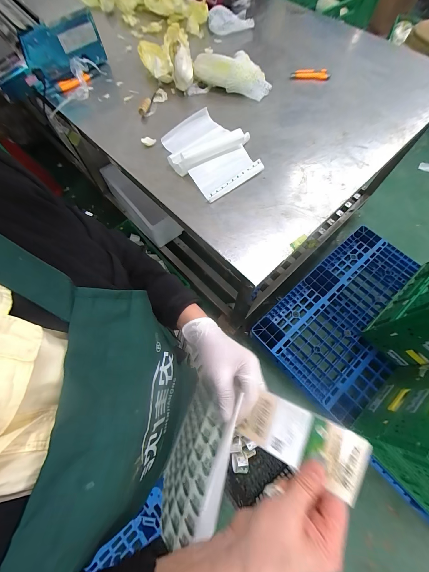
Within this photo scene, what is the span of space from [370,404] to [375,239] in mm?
926

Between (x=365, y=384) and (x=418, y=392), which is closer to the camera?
(x=418, y=392)

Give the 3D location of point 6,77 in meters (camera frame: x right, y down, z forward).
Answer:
(-0.893, -0.894, 1.001)

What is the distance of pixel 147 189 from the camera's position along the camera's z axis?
29.11 inches

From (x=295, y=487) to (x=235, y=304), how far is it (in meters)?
1.099

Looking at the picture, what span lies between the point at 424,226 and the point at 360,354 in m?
1.115

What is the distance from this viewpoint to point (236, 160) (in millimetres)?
740

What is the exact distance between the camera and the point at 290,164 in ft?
2.471

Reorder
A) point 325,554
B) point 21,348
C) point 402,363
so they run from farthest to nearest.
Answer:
point 402,363, point 325,554, point 21,348

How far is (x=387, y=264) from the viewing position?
1.346 m

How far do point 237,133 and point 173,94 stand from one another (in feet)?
1.474

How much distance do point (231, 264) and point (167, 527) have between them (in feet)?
1.673

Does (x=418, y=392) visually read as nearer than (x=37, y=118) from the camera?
Yes

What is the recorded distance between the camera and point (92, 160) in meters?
1.376

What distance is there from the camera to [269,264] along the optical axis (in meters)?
0.623

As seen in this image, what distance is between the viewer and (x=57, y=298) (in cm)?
19.1

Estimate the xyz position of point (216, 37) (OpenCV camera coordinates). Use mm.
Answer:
(9, -1181, 1109)

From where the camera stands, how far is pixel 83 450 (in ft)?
0.624

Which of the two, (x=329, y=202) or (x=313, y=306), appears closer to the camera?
(x=329, y=202)

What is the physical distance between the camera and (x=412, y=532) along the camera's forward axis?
3.221 ft

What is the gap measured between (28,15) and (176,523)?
1.632 meters

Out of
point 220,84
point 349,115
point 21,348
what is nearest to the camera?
point 21,348

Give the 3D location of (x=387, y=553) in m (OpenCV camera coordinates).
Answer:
(0.729, 1.128, 0.984)
